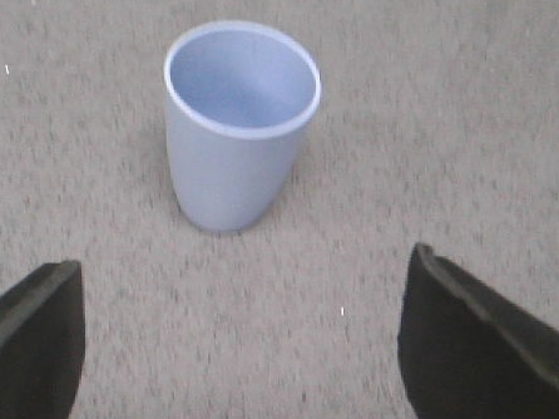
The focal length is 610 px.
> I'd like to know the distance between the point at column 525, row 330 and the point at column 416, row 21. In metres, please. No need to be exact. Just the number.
0.49
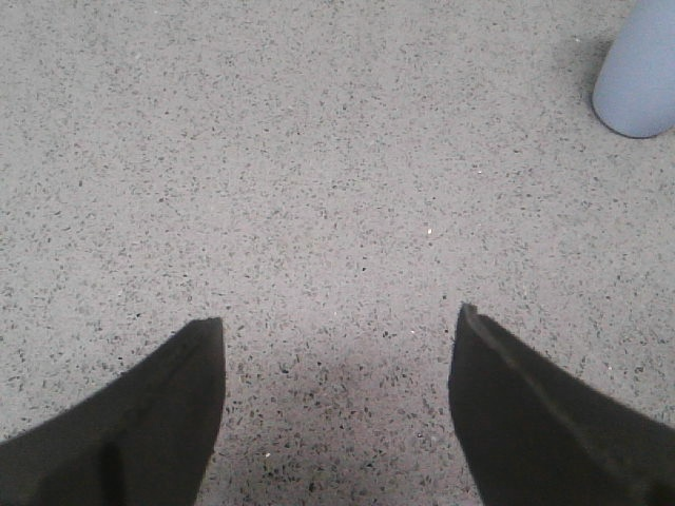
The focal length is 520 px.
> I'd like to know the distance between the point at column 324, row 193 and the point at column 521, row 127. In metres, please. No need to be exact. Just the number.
0.15
